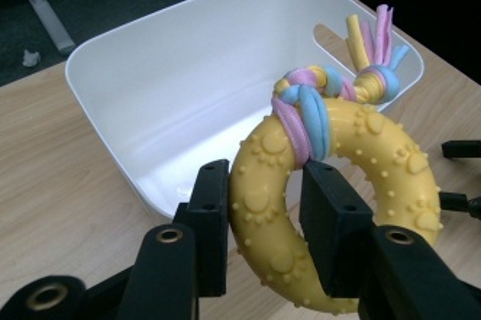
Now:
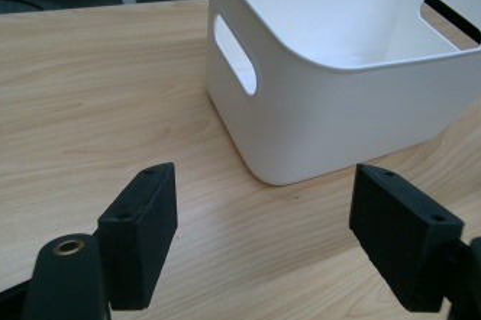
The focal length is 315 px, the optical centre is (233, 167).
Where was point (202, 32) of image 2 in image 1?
hidden
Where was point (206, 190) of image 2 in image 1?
hidden
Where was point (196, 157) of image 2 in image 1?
[126, 249]
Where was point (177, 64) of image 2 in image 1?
[89, 142]
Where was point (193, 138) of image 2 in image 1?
[120, 228]
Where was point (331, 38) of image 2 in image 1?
[238, 73]
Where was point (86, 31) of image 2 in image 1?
out of view
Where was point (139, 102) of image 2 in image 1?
[58, 201]
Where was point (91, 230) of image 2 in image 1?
out of view
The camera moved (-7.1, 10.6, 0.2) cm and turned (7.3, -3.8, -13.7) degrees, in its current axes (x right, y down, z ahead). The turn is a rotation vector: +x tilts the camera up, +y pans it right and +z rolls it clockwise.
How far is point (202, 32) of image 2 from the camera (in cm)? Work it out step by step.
In image 1: hidden, so can't triangulate
Depth by eye ~ 42.4 cm
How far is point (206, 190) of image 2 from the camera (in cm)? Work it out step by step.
In image 1: hidden, so can't triangulate
Depth by eye ~ 28.8 cm
